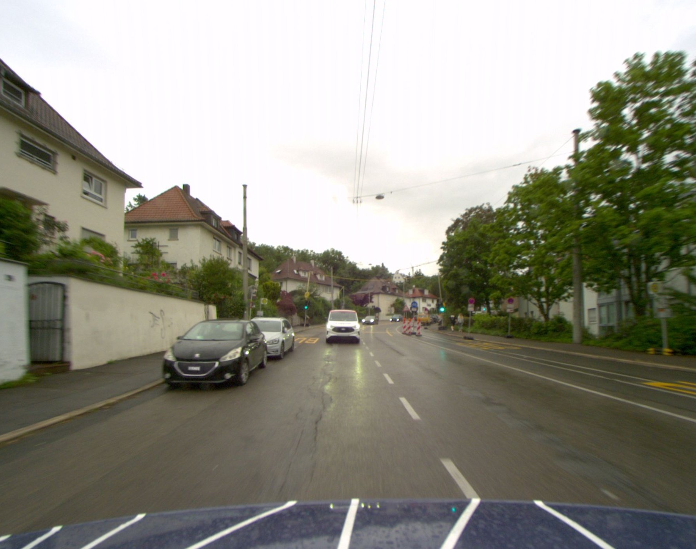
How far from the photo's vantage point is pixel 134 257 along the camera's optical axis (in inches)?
1191

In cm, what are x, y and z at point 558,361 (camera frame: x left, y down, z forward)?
(-733, 303, 1191)

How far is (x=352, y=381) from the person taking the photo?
893 cm

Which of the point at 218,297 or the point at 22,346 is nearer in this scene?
the point at 22,346

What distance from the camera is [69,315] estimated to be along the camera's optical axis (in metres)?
8.88

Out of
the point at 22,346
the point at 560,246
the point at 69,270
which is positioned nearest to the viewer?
the point at 22,346

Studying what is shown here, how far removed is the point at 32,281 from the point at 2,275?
1932mm

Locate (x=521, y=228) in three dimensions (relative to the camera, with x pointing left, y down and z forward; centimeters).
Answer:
(-1165, -295, 2417)

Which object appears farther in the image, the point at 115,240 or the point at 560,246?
the point at 115,240

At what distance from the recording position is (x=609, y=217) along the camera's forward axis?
1301 cm

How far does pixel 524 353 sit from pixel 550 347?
2517 millimetres

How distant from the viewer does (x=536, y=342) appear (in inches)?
760

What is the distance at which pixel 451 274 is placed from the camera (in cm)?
3649

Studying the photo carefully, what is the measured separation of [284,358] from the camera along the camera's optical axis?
43.6 feet

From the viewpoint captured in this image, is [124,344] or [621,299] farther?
[621,299]

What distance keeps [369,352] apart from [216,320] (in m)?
8.43

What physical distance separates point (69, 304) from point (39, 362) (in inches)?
62.5

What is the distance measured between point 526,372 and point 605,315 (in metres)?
19.8

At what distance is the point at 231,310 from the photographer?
890 inches

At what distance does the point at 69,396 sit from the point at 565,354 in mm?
15658

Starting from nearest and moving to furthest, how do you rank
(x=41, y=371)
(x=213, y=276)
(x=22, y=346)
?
1. (x=22, y=346)
2. (x=41, y=371)
3. (x=213, y=276)

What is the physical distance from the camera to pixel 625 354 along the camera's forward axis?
12883mm

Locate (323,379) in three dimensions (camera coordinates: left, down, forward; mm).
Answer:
(626, 2813, 9222)
